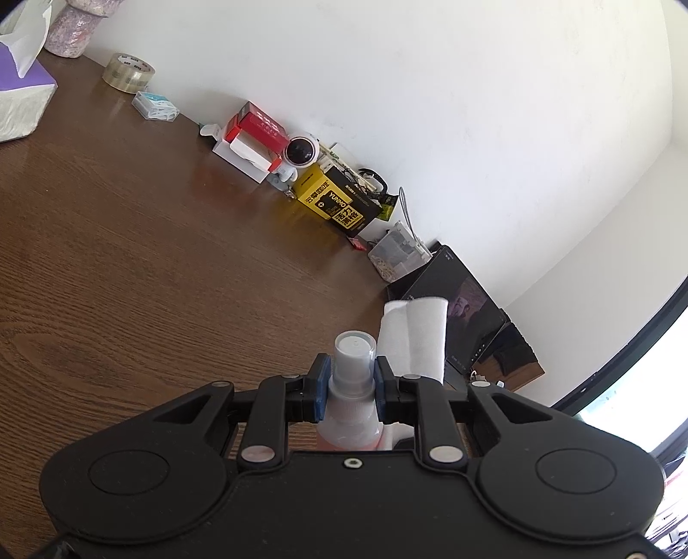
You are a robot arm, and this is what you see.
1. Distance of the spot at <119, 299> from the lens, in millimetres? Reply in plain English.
195 mm, roughly.
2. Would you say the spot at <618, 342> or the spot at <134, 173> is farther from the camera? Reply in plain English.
the spot at <618, 342>
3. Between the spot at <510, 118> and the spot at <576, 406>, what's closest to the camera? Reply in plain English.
The spot at <510, 118>, I think.
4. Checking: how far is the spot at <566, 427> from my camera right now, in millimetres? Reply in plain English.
It's roughly 61 mm from the lens.
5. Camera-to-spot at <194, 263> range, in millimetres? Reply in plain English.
The spot at <194, 263> sits about 292 mm away.
